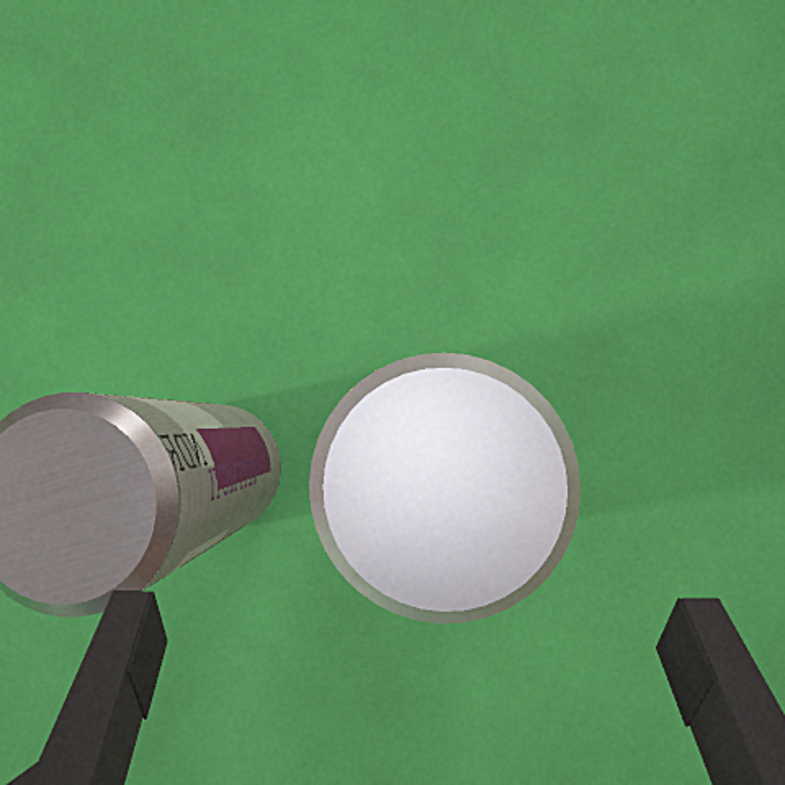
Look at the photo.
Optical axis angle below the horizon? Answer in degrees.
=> 87°
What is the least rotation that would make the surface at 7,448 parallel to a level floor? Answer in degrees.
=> 0°
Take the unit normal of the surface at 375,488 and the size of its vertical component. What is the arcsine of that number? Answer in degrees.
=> 90°
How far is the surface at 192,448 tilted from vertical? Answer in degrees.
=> 0°
